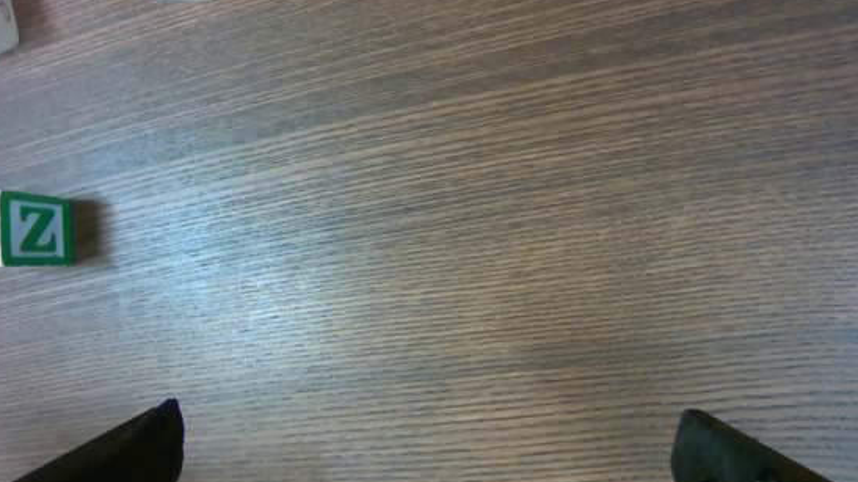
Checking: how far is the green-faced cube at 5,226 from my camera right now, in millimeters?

Roughly 194 millimeters.

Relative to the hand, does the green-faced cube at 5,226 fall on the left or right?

Left, no doubt.

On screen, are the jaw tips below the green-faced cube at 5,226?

Yes.

